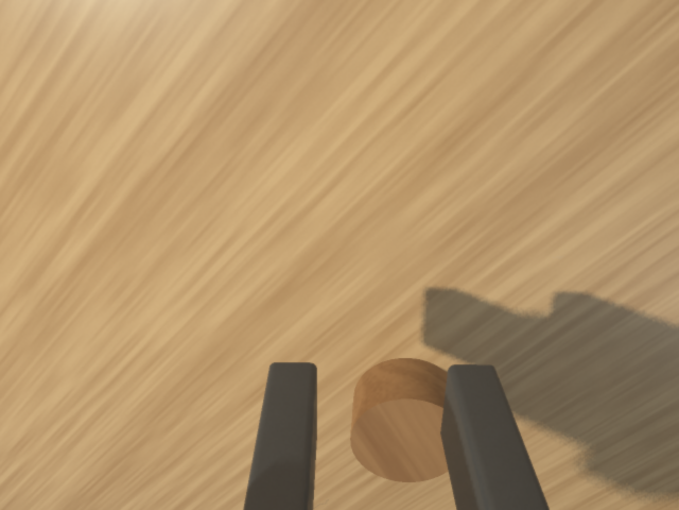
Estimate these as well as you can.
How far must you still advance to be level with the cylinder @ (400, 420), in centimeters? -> Approximately 4.4 centimeters.
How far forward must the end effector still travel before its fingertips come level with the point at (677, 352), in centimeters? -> Approximately 5.8 centimeters.
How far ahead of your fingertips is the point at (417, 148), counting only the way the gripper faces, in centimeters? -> Approximately 6.2 centimeters.
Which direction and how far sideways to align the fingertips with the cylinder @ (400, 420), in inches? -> Right: 0.4 inches.
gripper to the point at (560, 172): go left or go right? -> Right.
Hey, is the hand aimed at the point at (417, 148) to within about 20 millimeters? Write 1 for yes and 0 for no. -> 0
